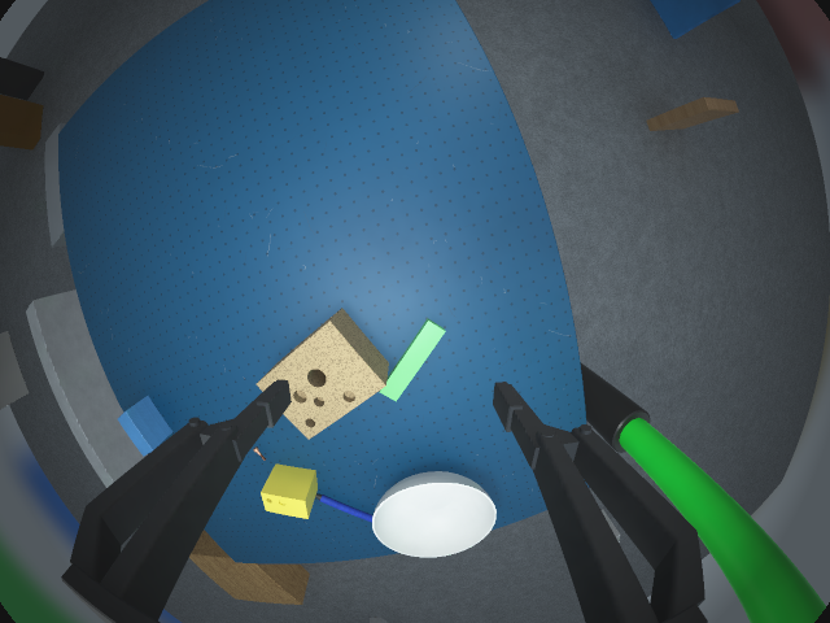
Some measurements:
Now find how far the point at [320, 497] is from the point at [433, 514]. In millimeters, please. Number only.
195
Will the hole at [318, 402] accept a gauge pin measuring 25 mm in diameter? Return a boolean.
false
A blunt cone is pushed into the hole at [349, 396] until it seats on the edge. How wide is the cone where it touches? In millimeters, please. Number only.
15
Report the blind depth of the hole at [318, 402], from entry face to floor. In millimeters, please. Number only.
15
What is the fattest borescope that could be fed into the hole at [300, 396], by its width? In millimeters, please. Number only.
17
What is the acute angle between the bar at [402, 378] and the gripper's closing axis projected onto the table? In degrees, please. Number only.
57
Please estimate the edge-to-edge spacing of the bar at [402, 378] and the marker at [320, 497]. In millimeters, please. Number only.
232
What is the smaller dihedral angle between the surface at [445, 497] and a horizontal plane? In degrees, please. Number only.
1
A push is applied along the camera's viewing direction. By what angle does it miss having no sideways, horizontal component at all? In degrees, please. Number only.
12
